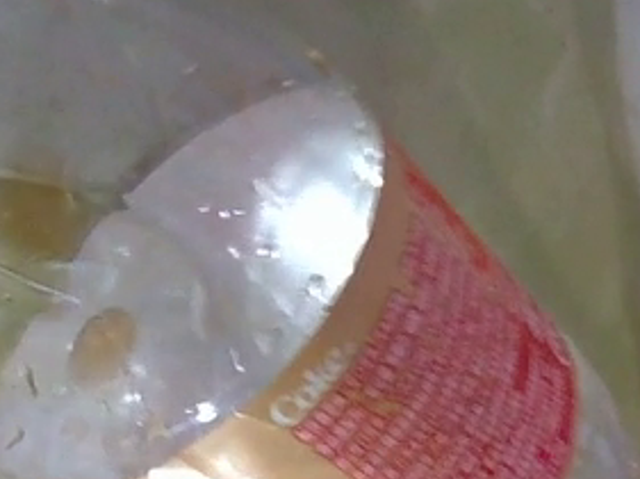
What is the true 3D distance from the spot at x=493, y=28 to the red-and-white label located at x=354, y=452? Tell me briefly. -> About 10.7 cm, straight-line.
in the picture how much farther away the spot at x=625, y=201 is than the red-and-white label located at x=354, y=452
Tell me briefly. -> By about 10.9 cm.
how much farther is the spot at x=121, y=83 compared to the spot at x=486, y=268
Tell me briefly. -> 2.5 cm, approximately.
